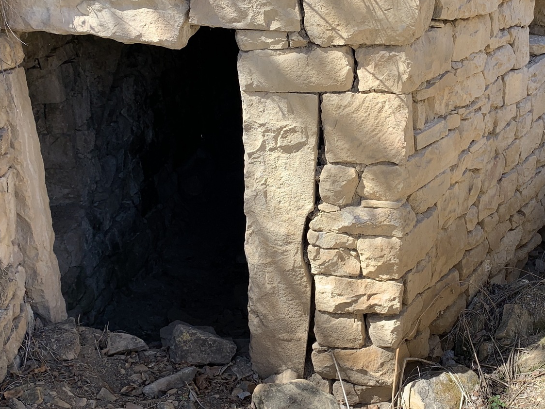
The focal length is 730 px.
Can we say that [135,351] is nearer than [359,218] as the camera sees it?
No

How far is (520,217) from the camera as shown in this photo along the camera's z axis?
171 inches

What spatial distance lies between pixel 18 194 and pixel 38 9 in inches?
35.8

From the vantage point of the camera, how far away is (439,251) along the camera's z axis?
3497 mm

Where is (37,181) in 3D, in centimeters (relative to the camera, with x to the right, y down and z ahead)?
(-116, -11, 376)

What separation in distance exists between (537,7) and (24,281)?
334 cm

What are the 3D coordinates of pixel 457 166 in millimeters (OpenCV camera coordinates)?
(902, -183, 3485)

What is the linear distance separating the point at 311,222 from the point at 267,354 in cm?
75

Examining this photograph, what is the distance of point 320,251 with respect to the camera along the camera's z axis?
322 centimetres

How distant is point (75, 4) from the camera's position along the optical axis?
3.19 meters

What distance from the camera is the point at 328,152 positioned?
307cm

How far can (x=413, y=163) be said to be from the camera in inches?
121

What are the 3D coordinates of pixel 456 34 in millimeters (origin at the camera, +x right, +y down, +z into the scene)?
(830, -767, 3202)

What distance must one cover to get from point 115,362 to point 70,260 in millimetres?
1077

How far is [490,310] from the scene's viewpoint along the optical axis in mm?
3862

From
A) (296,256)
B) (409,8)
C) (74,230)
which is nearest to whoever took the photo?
(409,8)

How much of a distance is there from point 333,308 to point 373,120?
89cm

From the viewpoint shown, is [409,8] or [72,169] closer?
[409,8]

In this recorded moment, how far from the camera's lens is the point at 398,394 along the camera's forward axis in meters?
3.36

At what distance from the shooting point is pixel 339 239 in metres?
3.17

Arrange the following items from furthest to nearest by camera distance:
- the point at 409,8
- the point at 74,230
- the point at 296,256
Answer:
the point at 74,230
the point at 296,256
the point at 409,8

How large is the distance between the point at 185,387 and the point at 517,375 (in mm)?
1589

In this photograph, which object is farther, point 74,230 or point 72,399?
point 74,230
